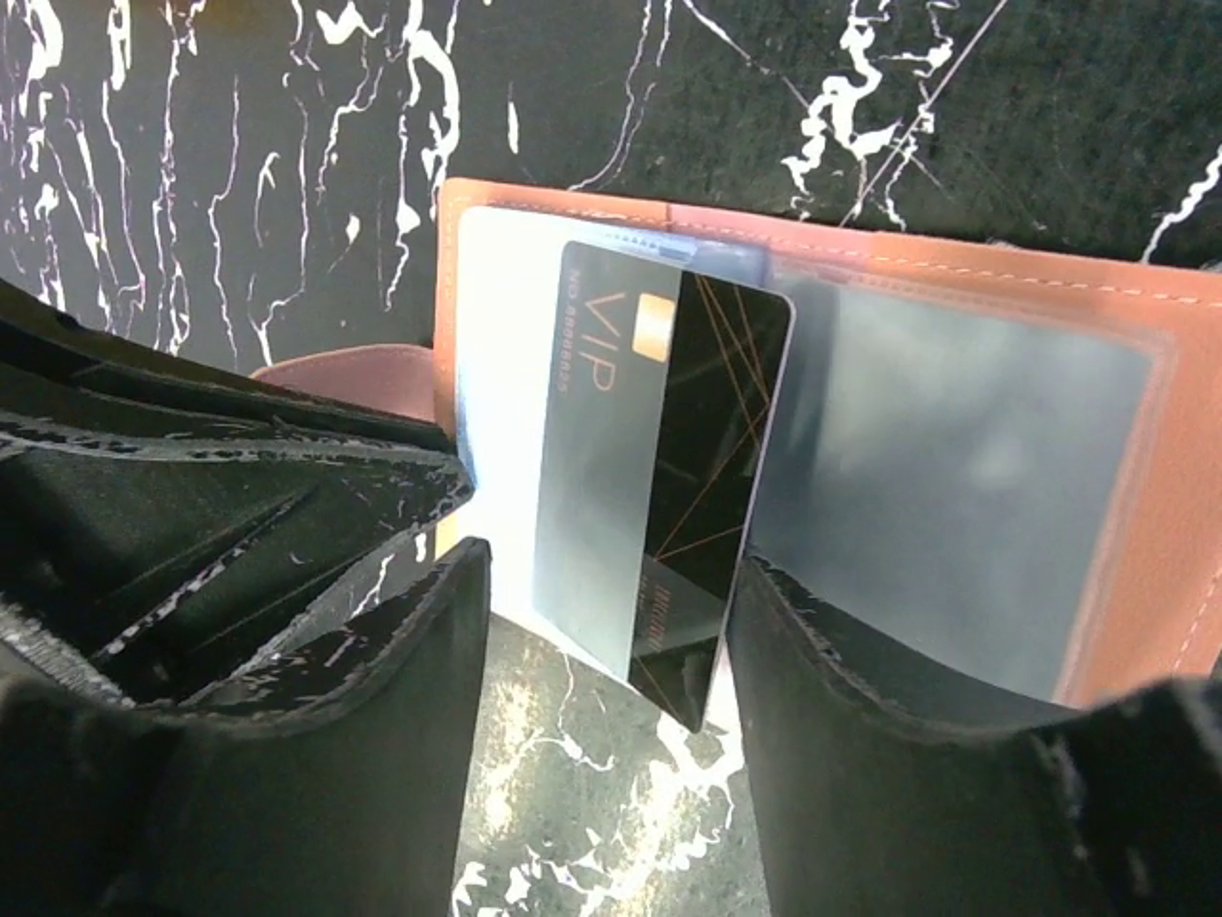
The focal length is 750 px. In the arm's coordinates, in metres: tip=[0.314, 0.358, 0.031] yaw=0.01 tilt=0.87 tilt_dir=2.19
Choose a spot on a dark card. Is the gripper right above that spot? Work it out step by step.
Dark card: at (659, 440)
Going straight down, the gripper lands at: (618, 560)
Gap right in the image: about 0.011 m
Gap up in the image: about 0.026 m
Image right, in the arm's axes = (cos(yaw), sin(yaw)) = (cos(0.01), sin(0.01)) = (1.000, 0.010)
Image up, in the arm's axes = (-sin(yaw), cos(yaw)) = (-0.010, 1.000)
Move = gap right * image right + gap up * image up = 0.011 * (1.000, 0.010) + 0.026 * (-0.010, 1.000) = (0.011, 0.026) m
Goal = tip + move = (0.314, 0.358) + (0.011, 0.026) = (0.325, 0.384) m
Distance to move = sqrt(0.011^2 + 0.026^2) = 0.028 m
Lined up (within 0.02 m)? 0.028 >= 0.02, so no
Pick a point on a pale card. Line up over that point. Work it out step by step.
Pale card: at (501, 363)
Going straight down, the gripper lands at: (618, 560)
Gap right in the image: about -0.032 m
Gap up in the image: about 0.038 m
Image right, in the arm's axes = (cos(yaw), sin(yaw)) = (cos(0.01), sin(0.01)) = (1.000, 0.010)
Image up, in the arm's axes = (-sin(yaw), cos(yaw)) = (-0.010, 1.000)
Move = gap right * image right + gap up * image up = -0.032 * (1.000, 0.010) + 0.038 * (-0.010, 1.000) = (-0.032, 0.038) m
Goal = tip + move = (0.314, 0.358) + (-0.032, 0.038) = (0.282, 0.396) m
Distance to move = sqrt((-0.032)^2 + 0.038^2) = 0.050 m
Lined up before moving (within 0.02 m)? 0.050 >= 0.02, so no
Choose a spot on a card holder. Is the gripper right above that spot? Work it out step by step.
Card holder: at (955, 459)
Going straight down, the gripper lands at: (618, 560)
Gap right in the image: about 0.060 m
Gap up in the image: about 0.024 m
Image right, in the arm's axes = (cos(yaw), sin(yaw)) = (cos(0.01), sin(0.01)) = (1.000, 0.010)
Image up, in the arm's axes = (-sin(yaw), cos(yaw)) = (-0.010, 1.000)
Move = gap right * image right + gap up * image up = 0.060 * (1.000, 0.010) + 0.024 * (-0.010, 1.000) = (0.060, 0.025) m
Goal = tip + move = (0.314, 0.358) + (0.060, 0.025) = (0.374, 0.383) m
Distance to move = sqrt(0.060^2 + 0.025^2) = 0.065 m
Lined up (within 0.02 m)? 0.065 >= 0.02, so no
